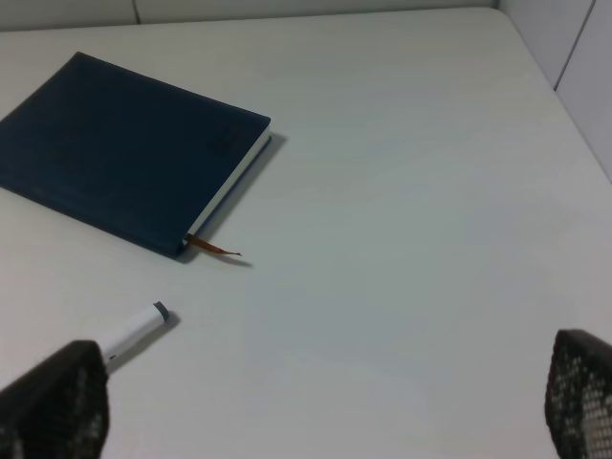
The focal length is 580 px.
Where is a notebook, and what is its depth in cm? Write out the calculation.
Pixel: (125, 153)
Endpoints: (8, 114), (230, 191)
Span in the image = √((230 - 8)² + (191 - 114)²) = 235 px
Real span ≈ 21.4 cm
Depth = focal length × real span / span in the image = 580 × 21.4 / 235 = 52.8 cm
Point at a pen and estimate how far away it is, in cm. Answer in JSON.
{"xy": [133, 333], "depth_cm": 39.3}
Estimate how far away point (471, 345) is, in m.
0.406
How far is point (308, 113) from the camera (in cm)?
56.2
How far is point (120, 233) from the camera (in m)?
0.450
